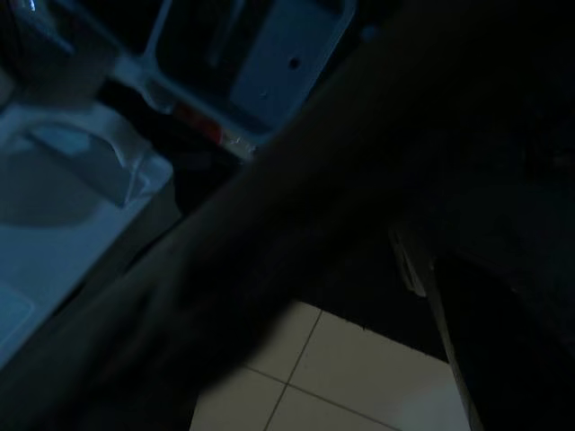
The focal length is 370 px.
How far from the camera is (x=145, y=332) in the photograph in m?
0.086

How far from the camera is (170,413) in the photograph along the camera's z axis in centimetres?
7.6

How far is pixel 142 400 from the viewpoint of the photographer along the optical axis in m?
0.075

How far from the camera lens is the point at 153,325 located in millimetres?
87

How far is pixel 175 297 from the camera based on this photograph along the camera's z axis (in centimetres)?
9.7

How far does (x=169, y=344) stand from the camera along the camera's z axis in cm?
8.6

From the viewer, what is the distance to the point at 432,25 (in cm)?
12.6

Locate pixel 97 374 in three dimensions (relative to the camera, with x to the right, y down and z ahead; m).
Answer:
(-0.049, 0.041, 0.092)

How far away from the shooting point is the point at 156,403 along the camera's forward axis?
7.6 cm

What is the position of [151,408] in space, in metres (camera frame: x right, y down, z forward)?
(-0.029, 0.040, 0.074)

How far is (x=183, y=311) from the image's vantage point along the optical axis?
9.3 centimetres

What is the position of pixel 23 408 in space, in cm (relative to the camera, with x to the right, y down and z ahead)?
(-7.5, 5.4, 10.2)
